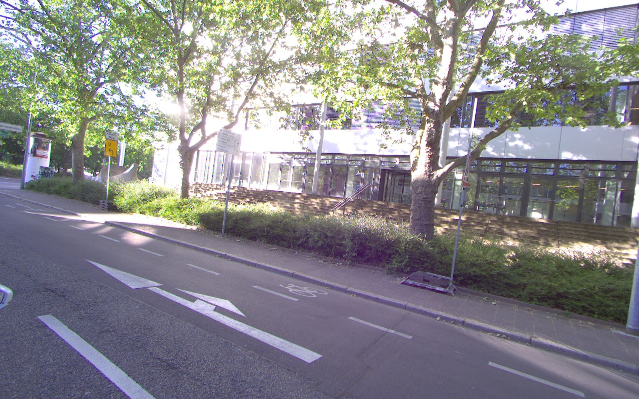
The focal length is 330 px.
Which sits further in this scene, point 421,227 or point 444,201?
point 444,201

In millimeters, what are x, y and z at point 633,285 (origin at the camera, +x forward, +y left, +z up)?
(6508, -6195, -1476)

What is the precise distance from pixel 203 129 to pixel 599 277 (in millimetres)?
15014

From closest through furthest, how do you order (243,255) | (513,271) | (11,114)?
(513,271) → (243,255) → (11,114)

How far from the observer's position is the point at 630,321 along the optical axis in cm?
581

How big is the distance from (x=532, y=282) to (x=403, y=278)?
2.71m

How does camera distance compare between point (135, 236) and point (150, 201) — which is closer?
point (135, 236)

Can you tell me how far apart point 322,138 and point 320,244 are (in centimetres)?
1240

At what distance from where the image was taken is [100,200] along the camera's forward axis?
1610cm

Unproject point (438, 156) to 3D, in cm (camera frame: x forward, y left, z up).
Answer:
(867, -309, 133)

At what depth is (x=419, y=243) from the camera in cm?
830

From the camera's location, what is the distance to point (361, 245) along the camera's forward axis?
8.94m

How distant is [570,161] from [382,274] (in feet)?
49.4

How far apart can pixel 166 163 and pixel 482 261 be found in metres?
27.7

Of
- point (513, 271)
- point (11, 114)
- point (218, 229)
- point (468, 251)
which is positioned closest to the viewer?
point (513, 271)

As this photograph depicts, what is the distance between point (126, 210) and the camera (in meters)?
14.8

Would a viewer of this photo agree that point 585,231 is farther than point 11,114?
No

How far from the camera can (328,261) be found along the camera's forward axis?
30.0ft

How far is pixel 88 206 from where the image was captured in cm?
1614

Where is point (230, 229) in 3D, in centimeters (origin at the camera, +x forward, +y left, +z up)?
(1155, 318, -70)

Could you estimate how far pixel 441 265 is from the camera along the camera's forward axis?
7.86 m

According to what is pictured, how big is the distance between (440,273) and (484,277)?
3.06 feet

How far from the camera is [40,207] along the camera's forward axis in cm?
1455
